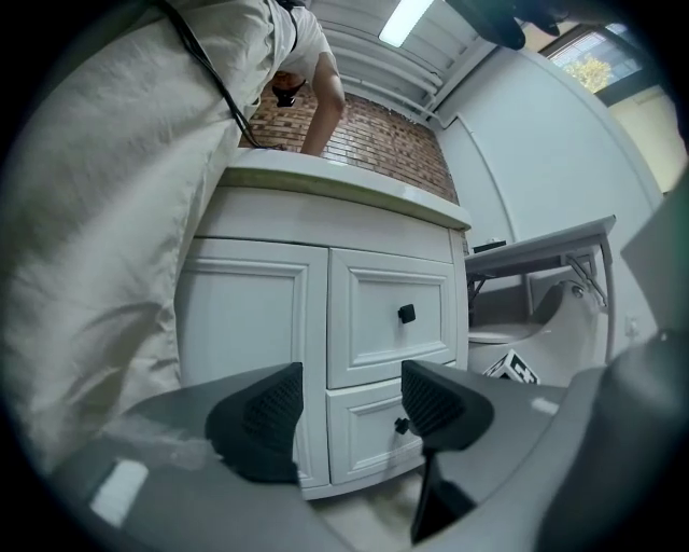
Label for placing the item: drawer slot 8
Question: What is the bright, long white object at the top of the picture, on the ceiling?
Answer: A ceiling light

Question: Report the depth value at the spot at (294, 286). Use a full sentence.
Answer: Judging by eye, the spot at (294, 286) is 234 millimeters from the camera.

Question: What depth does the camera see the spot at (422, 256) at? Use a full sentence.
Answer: The z-distance from the camera to the spot at (422, 256) is 319 millimeters.

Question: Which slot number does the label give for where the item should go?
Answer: Slot 8

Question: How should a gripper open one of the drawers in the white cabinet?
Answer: Grip its knob and pull straight out

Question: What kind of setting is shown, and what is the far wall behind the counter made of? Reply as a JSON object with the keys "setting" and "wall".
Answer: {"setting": "indoor room", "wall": "brick"}

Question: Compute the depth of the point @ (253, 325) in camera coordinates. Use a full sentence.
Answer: In this image, the depth of the point @ (253, 325) is roughly 208 millimeters.

